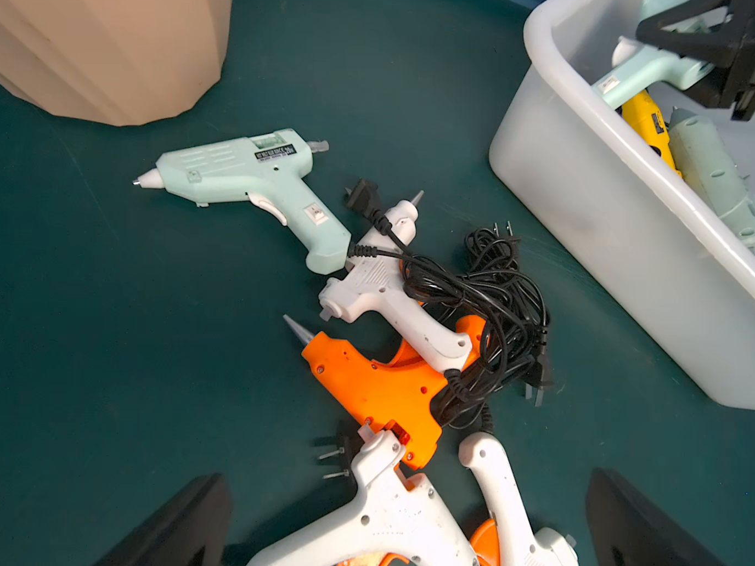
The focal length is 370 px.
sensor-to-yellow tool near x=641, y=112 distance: 0.360m
